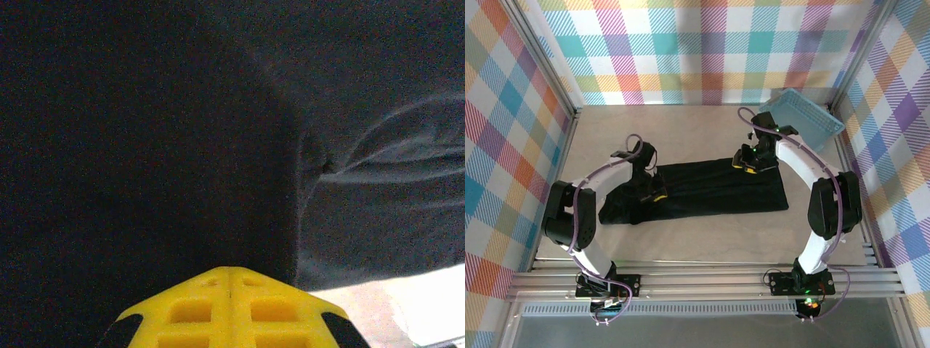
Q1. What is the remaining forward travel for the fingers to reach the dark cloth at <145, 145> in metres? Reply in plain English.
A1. The dark cloth at <145, 145> is 0.027 metres ahead.

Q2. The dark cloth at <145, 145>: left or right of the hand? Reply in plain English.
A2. left

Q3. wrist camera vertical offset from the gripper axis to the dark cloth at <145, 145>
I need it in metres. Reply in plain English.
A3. Go 0.037 metres up.

